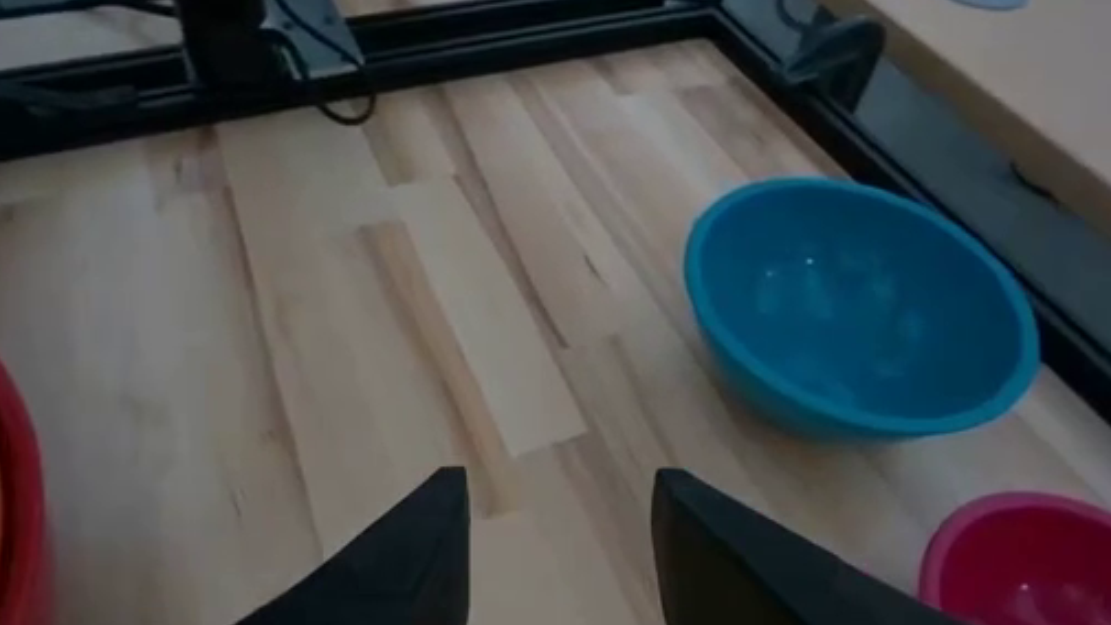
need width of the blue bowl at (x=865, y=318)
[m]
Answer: 0.151 m
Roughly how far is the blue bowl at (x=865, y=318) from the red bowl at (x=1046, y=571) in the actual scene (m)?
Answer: 0.140 m
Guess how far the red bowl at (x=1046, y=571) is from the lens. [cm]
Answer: 28.4 cm
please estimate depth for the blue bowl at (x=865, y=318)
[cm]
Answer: 36.9 cm
